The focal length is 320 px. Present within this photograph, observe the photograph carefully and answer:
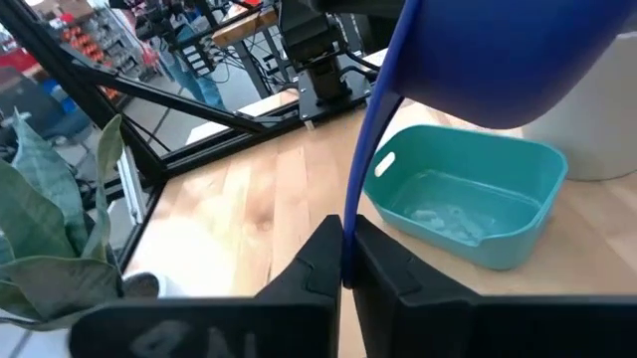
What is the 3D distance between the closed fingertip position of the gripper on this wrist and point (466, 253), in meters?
0.185

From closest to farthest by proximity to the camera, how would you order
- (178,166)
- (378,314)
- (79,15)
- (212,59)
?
(378,314), (178,166), (212,59), (79,15)

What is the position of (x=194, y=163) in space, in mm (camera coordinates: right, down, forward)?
(-228, -31, 599)

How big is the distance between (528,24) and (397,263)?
6.5cm

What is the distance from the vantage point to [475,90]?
9.3cm

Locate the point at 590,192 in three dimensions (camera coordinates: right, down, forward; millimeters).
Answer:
(234, 10, 275)

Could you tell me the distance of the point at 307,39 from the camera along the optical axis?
47.3 cm

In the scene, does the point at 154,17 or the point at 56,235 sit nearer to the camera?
the point at 56,235

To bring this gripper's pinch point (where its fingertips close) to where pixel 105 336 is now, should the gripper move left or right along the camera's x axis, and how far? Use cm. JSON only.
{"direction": "left", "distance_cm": 3.4}

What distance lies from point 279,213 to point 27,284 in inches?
10.07

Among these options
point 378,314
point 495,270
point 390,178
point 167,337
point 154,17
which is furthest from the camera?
point 154,17

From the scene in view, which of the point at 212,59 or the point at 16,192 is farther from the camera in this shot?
the point at 212,59

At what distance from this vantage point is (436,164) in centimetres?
35.5

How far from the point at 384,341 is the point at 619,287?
0.237 metres

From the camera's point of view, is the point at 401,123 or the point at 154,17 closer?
the point at 401,123

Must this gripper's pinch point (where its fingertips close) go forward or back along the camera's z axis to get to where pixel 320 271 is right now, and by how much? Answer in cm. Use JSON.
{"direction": "back", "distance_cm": 4.2}

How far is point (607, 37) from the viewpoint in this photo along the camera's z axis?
7.7cm

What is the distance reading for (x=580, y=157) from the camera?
283 millimetres

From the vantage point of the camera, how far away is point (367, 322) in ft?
0.274

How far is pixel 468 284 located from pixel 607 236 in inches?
4.23

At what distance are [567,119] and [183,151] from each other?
59.8 centimetres

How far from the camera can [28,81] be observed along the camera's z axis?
8.732 ft

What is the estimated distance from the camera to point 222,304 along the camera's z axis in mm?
34

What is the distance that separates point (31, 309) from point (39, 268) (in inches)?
1.81

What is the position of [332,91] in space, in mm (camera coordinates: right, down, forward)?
(25, -146, 536)

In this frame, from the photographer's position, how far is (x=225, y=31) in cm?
164.1

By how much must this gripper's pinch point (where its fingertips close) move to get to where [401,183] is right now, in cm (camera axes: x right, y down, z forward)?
(8.2, -1.5, 25.0)
